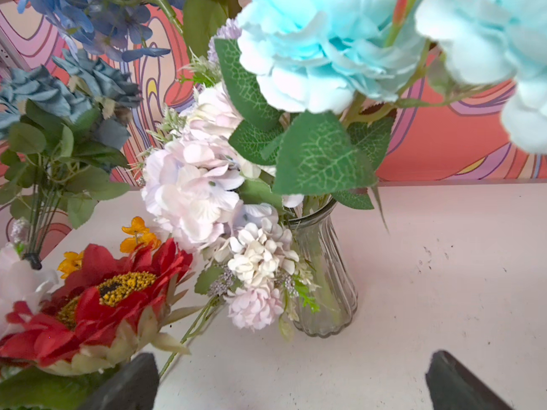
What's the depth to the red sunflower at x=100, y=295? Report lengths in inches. Around 5.8 inches
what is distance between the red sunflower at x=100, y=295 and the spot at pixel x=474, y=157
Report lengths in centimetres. Around 60.6 centimetres
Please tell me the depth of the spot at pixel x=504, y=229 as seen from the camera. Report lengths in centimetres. Around 42.5 centimetres
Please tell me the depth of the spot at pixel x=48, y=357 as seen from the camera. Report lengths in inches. Around 4.8 inches
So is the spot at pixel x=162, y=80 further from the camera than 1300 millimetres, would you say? No
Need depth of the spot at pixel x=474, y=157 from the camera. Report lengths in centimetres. Around 51.1 centimetres
